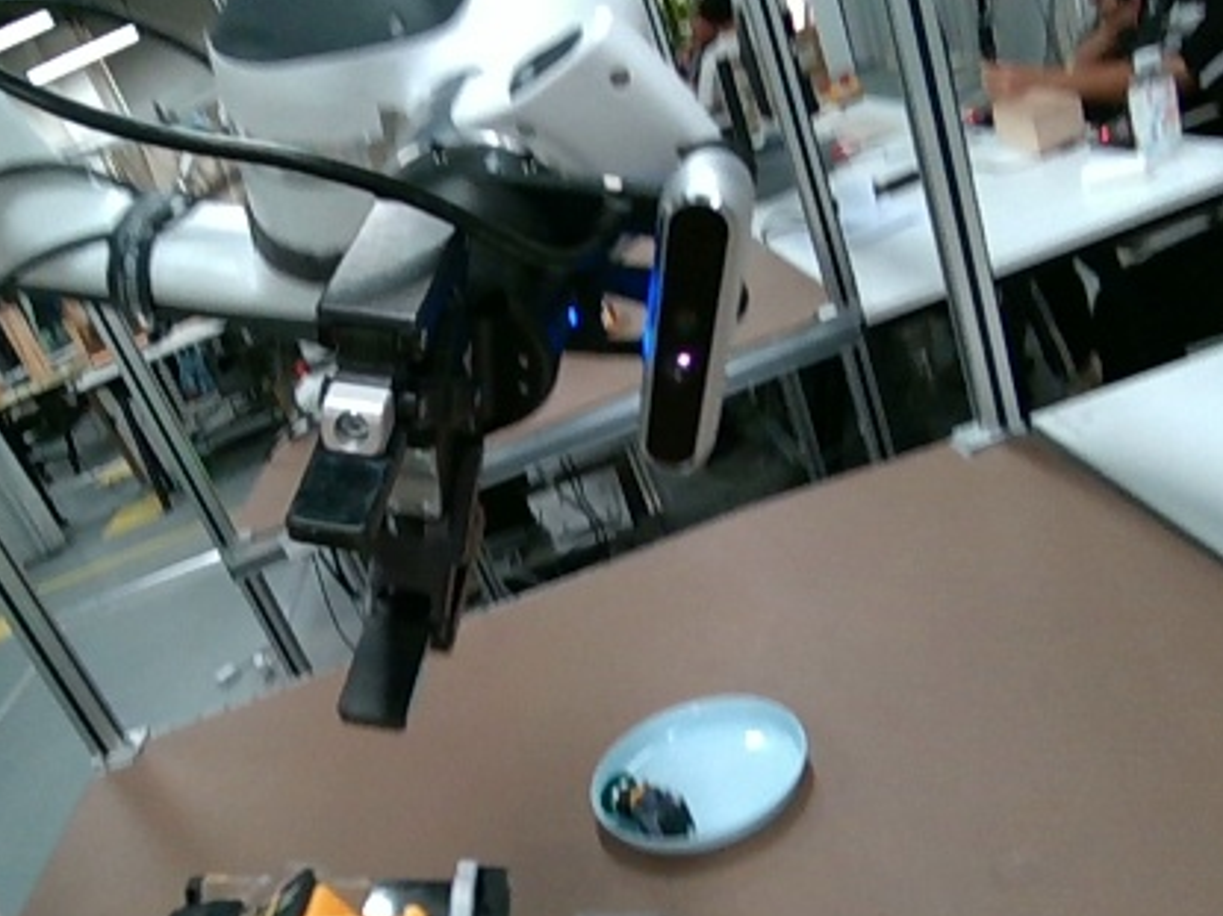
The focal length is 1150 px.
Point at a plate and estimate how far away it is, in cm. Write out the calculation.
Position in the image: (726, 755)
Endpoints: (601, 826), (801, 726)
Apparent size = sqrt((801 - 601)**2 + (826 - 726)**2) = 224 px
Actual size ~ 18.7 cm
Depth = focal length * actual size / apparent size = 1150 * 18.7 / 224 = 96.0 cm
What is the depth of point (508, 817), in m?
1.021
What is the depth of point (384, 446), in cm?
31.9
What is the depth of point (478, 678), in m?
1.263
